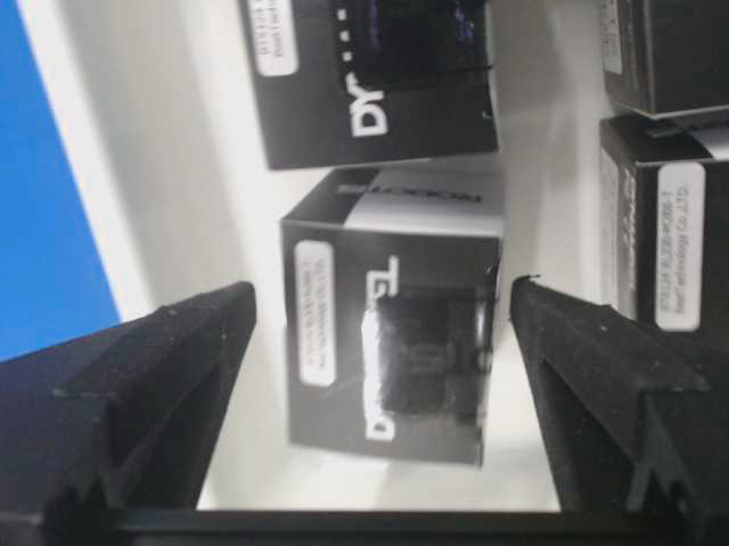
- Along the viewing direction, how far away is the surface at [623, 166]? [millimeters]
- Roughly 159 millimeters
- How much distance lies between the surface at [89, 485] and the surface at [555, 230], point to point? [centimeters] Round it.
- Roughly 15 centimeters
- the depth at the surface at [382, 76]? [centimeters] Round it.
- Roughly 14 centimeters
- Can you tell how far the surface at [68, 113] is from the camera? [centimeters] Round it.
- Roughly 17 centimeters
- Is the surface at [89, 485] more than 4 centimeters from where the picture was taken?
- Yes
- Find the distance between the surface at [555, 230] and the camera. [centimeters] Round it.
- Roughly 20 centimeters
